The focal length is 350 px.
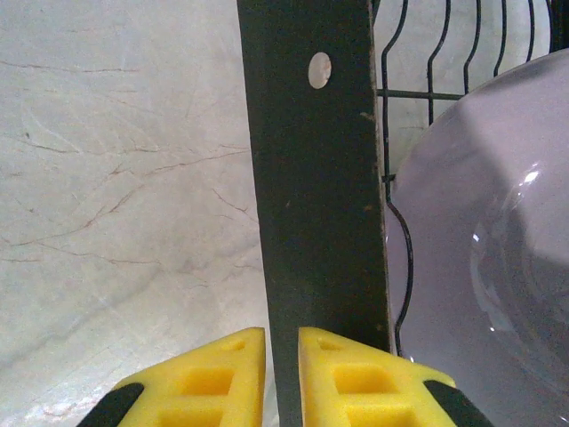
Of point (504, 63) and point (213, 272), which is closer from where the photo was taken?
point (213, 272)

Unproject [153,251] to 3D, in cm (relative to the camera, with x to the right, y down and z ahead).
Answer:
(-4.3, 1.3, 12.0)

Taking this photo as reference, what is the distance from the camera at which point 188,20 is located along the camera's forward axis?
0.404ft

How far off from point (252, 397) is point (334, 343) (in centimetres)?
2.6

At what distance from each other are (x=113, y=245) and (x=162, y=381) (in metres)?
0.062

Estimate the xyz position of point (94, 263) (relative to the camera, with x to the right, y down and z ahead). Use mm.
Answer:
(-58, 15, 110)

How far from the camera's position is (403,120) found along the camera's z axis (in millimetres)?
195

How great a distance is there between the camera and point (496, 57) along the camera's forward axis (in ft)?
0.837

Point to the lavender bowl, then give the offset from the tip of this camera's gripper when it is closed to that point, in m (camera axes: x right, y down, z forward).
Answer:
(480, 258), offset (0.095, -0.014, 0.072)

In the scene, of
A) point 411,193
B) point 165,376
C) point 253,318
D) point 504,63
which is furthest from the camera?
point 504,63

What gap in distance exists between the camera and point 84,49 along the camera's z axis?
0.345ft

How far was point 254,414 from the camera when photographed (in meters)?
0.063

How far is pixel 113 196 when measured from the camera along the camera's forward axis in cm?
11.2

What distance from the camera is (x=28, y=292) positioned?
0.328 ft

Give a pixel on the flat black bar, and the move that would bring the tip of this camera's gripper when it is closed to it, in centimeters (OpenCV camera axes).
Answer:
(312, 178), offset (0.8, -4.5, 0.4)

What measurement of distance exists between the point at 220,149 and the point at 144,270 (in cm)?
5.2

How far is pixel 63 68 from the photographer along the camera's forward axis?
10.2cm

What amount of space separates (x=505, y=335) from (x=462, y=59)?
0.174m
